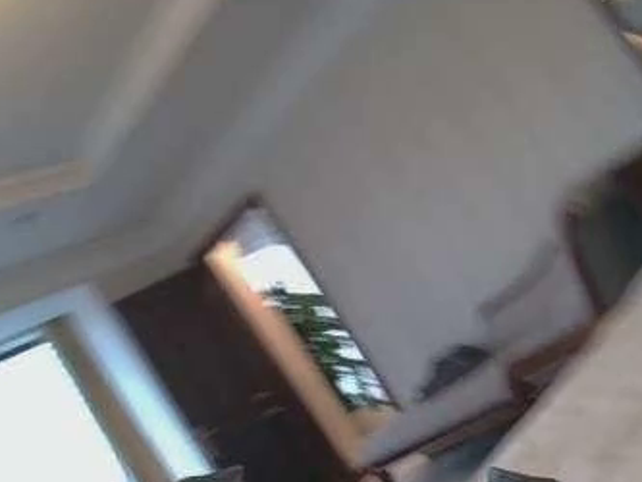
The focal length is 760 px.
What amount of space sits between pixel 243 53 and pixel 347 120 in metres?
0.709

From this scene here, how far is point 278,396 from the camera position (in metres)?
5.199

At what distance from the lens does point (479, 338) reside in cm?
417.9

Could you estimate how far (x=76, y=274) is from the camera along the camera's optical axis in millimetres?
4821

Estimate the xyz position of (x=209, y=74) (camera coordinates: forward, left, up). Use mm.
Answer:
(3994, 572, 848)

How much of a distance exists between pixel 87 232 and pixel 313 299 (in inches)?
58.69

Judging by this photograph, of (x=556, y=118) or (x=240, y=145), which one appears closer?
(x=556, y=118)

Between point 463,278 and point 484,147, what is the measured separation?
2.394ft

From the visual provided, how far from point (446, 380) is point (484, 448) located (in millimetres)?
407

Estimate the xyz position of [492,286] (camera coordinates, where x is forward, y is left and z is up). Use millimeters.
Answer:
(4056, -924, -249)

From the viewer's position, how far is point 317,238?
186.48 inches

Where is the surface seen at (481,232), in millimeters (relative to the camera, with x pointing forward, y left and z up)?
(4024, -849, 40)

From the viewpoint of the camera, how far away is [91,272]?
15.989 feet

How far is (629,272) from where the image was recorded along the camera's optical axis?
312.8 cm

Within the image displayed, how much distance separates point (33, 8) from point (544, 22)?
7.222ft

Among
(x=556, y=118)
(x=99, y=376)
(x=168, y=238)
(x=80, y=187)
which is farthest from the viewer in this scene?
(x=168, y=238)

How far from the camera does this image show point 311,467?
505.9 cm

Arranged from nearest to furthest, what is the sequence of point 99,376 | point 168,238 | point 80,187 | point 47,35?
point 47,35 → point 80,187 → point 99,376 → point 168,238

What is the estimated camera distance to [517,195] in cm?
385.1

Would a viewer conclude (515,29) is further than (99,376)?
No

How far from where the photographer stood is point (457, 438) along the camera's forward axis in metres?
3.625

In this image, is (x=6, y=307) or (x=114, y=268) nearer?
(x=6, y=307)

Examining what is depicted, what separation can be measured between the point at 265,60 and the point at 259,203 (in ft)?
3.365
